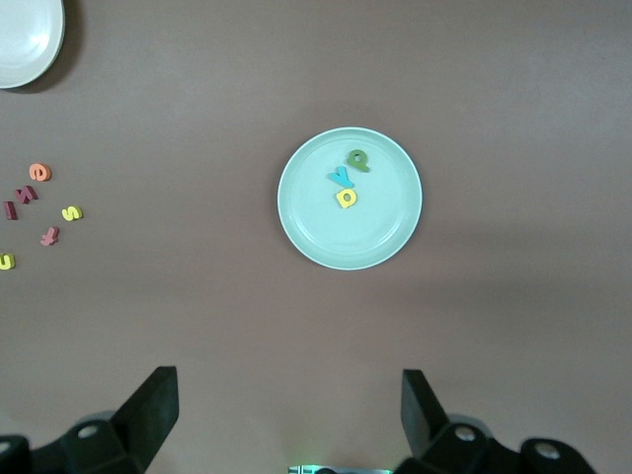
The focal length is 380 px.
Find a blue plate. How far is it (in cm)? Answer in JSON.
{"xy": [348, 227], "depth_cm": 55.9}
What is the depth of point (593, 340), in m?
0.586
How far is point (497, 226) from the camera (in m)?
0.552
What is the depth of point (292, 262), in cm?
57.9
